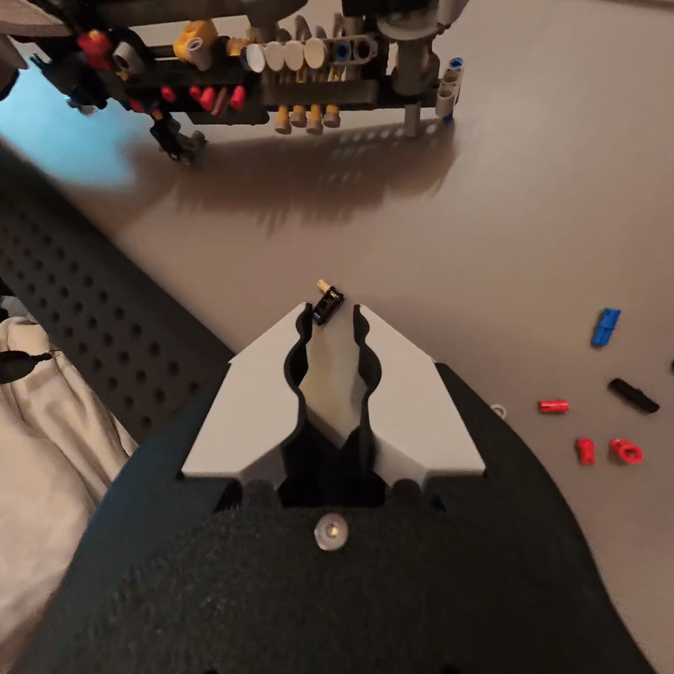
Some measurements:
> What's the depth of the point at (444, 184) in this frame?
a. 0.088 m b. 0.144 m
b.
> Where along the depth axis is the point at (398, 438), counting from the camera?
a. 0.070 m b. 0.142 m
a.
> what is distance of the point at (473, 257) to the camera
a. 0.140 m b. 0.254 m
a.
